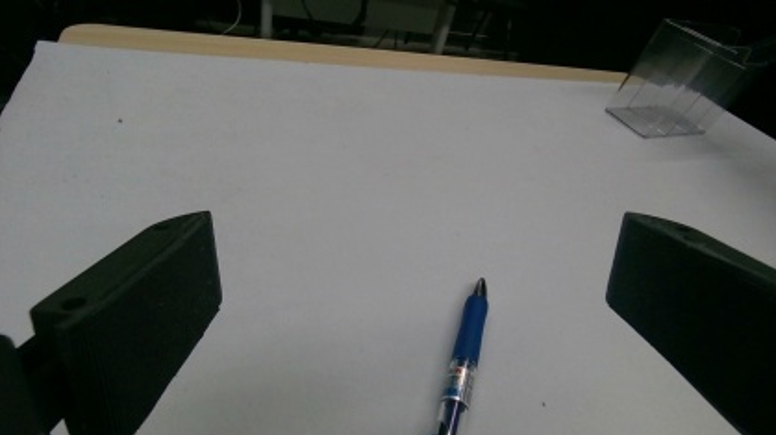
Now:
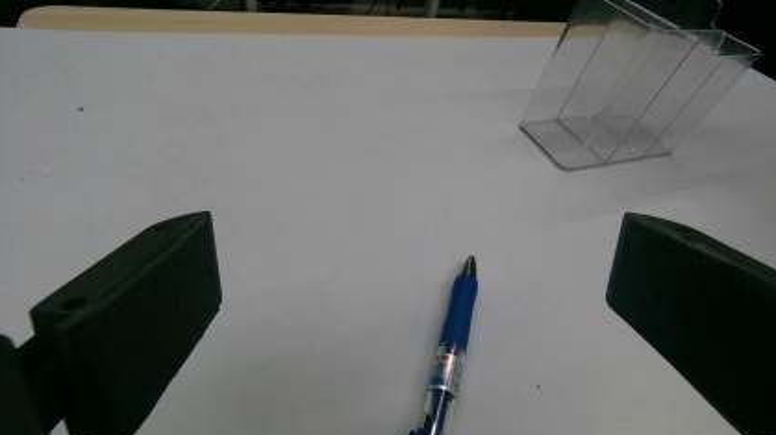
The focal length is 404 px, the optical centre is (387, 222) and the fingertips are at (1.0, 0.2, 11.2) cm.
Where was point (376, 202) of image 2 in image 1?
[392, 223]
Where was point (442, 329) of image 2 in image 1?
[455, 345]
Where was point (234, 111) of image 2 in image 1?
[261, 131]
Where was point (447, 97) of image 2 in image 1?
[458, 129]
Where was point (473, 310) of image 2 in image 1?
[483, 327]
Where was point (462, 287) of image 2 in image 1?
[473, 307]
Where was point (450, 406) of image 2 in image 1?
[463, 416]
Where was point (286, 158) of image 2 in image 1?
[307, 177]
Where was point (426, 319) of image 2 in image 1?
[439, 333]
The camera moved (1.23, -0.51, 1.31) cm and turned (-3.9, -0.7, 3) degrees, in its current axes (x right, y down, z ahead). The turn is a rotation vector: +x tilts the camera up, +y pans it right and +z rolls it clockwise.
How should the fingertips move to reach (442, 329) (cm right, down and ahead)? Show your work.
In image 1: (455, 345)
Lens distortion: small
Without the rotation = (455, 345) rotated by (3.9, 0.7, -3) degrees = (464, 312)
Parallax in x = 464 - 442 = 22 px
Pixels from centre = 464 - 387 = 77 px
Depth = (focal length · move right - pixels from centre · move ahead) / parallax = (404 · 1.23 - 77 · 1.31) / 22 = (496.92 - 100.87) / 22 = 396.05 / 22 = 18.0 cm
Right of the camera = (x - centre x) · depth / focal length = (442 - 387) · 18.0 / 404 = 2.5 cm
Down from the camera = (y - centre y) · depth / focal length = (329 - 222) · 18.0 / 404 = 4.8 cm
Offset = (right, down, depth) - fingertips = (2.5, 4.8, 18.0) - (1.0, 0.2, 11.2) = (1.5, 4.6, 6.8) cm
Would closing now pinch that exact spot? no
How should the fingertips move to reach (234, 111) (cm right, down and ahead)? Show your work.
In image 1: (261, 131)
Lens distortion: small
Without the rotation = (261, 131) rotated by (3.9, 0.7, -3) degrees = (259, 109)
Parallax in x = 259 - 234 = 25 px
Pixels from centre = 259 - 387 = -128 px
Depth = (focal length · move right - pixels from centre · move ahead) / parallax = (404 · 1.23 - (-128) · 1.31) / 25 = (496.92 - (-167.68)) / 25 = 664.6 / 25 = 26.6 cm
Right of the camera = (x - centre x) · depth / focal length = (234 - 387) · 26.6 / 404 = -10.1 cm
Down from the camera = (y - centre y) · depth / focal length = (111 - 222) · 26.6 / 404 = -7.3 cm
Offset = (right, down, depth) - fingertips = (-10.1, -7.3, 26.6) - (1.0, 0.2, 11.2) = (-11.1, -7.5, 15.4) cm
Would closing now pinch that exact spot? no
